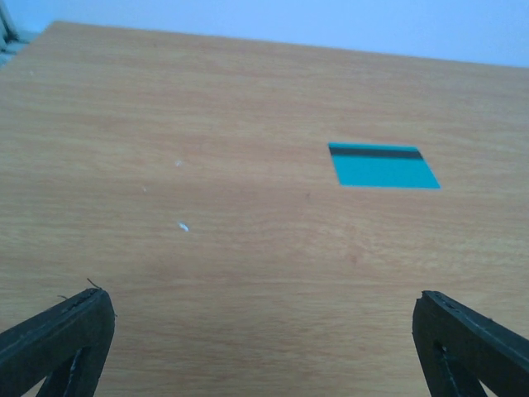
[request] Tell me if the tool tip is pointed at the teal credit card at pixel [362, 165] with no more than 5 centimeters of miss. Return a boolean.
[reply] false
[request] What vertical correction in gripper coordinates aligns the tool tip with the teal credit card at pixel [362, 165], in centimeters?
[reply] 2.4 centimeters down
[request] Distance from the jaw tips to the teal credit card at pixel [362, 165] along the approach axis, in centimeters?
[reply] approx. 18.7 centimeters
